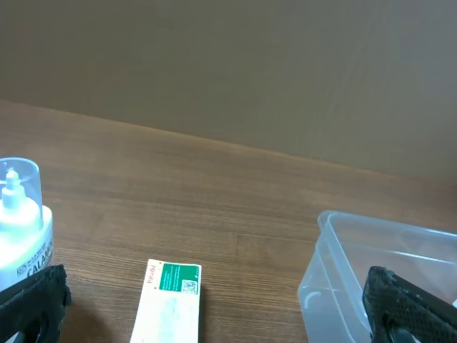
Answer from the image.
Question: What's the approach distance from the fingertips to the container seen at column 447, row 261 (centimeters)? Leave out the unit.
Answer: 17.4

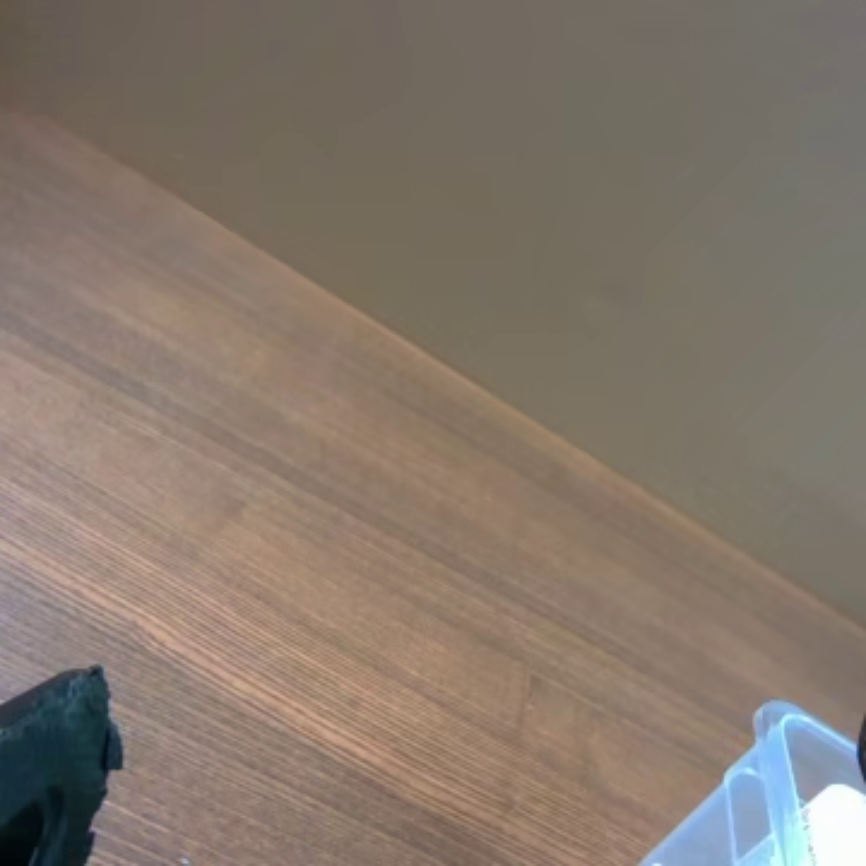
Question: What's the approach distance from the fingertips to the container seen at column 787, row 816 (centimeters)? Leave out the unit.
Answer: 9.7

